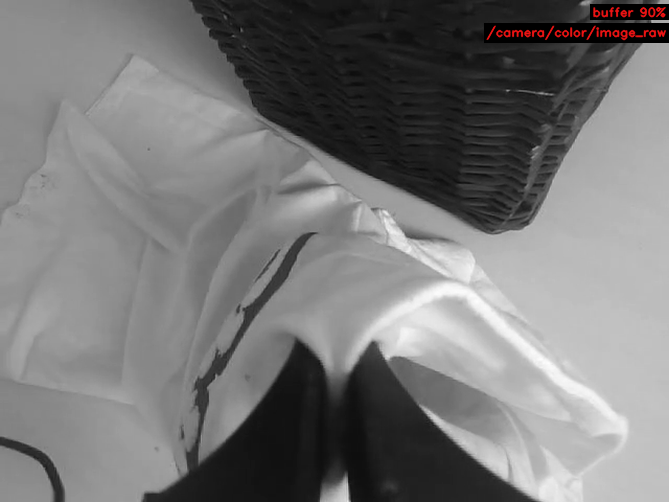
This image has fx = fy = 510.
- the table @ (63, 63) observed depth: 0.58 meters
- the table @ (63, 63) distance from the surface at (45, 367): 0.34 meters
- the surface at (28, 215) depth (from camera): 0.51 meters
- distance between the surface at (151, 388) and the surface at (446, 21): 0.34 meters
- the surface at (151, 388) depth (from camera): 0.40 meters
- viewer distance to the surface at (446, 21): 0.21 meters
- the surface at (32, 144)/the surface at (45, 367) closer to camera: the surface at (45, 367)
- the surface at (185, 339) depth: 0.40 meters
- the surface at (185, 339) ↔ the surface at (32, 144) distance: 0.30 meters
